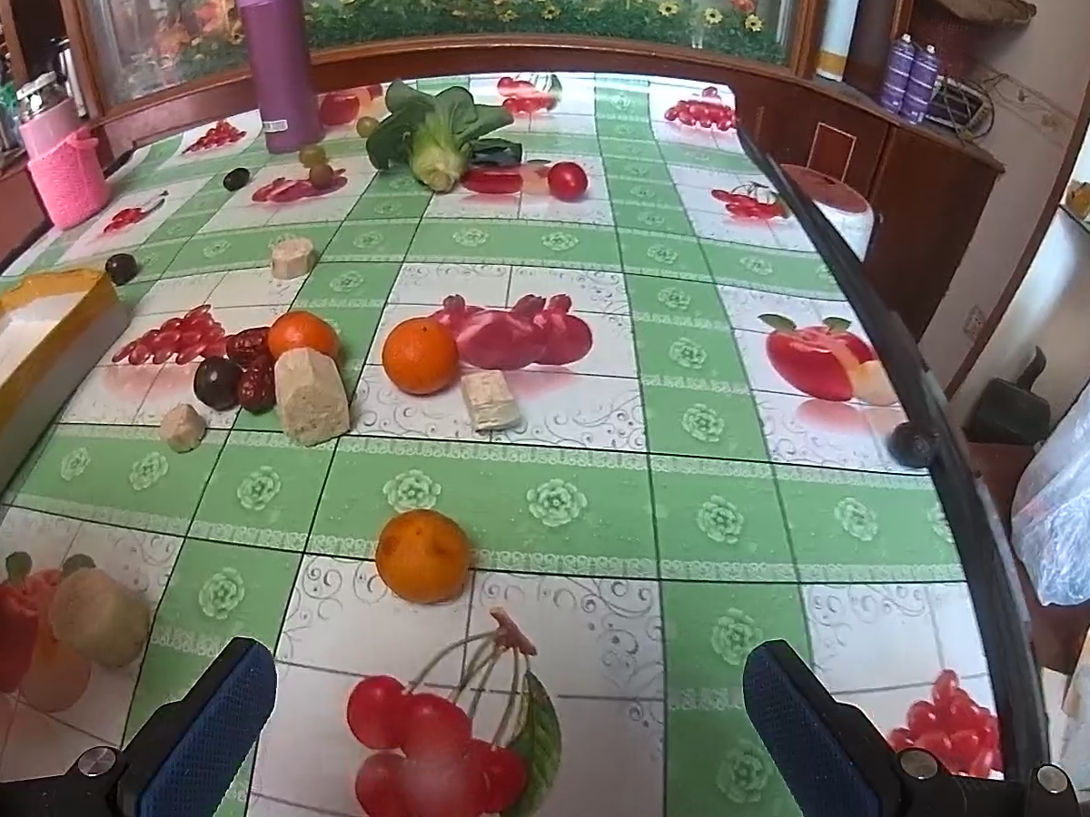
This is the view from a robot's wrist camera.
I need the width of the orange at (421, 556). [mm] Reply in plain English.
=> Around 32 millimetres, I'd say.
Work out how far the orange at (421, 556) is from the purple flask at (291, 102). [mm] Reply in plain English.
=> Somewhere around 514 millimetres.
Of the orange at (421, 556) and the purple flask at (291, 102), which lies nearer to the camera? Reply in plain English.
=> The orange.
